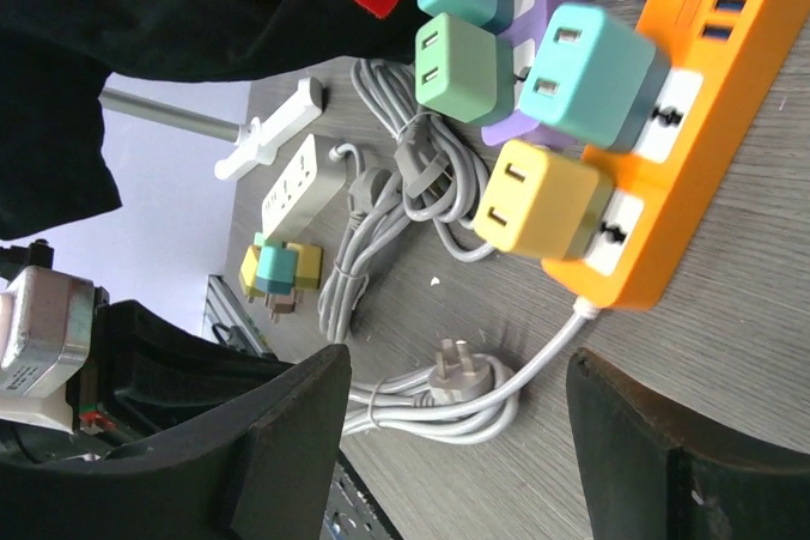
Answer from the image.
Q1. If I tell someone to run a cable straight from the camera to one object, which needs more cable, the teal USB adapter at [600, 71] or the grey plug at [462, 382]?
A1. The grey plug

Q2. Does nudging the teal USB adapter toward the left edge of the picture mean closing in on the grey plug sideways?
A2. Yes

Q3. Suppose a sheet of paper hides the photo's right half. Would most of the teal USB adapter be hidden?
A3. Yes

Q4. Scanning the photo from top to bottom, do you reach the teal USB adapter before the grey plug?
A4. Yes

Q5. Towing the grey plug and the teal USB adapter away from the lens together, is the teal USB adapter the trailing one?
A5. Yes

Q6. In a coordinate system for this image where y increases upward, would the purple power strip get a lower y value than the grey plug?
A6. No

